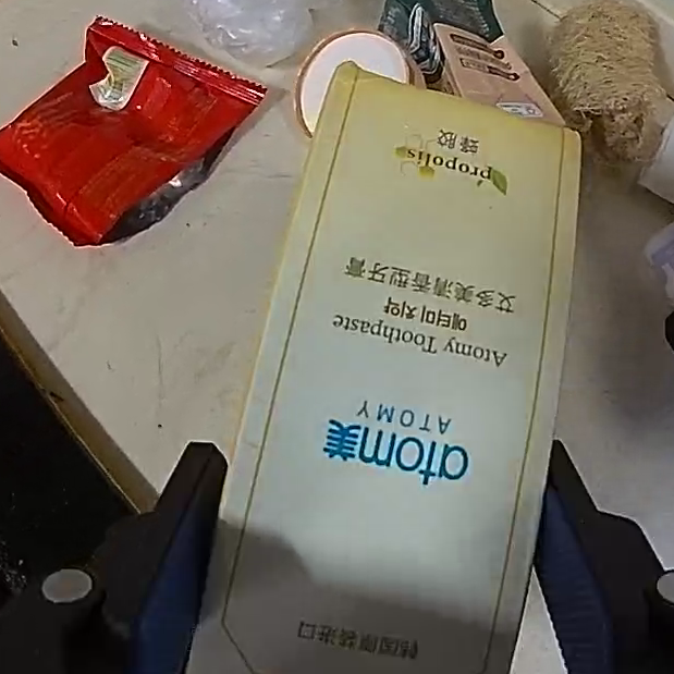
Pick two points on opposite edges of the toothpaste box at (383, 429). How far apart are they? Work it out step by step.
Actual size ≈ 4.9 cm
Edges: (244, 404), (549, 460)
Size in pixels = √((549 - 244)² + (460 - 404)²) = 310 px
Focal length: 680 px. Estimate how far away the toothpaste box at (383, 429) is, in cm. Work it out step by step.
Depth = focal length · actual size / size in pixels = 680 · 4.9 / 310 = 10.7 cm
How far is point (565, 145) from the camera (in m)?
0.122
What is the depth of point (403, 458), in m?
0.101
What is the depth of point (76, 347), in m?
0.208
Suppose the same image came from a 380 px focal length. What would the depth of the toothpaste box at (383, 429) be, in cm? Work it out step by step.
Depth = focal length · actual size / size in pixels = 380 · 4.9 / 310 = 6.0 cm
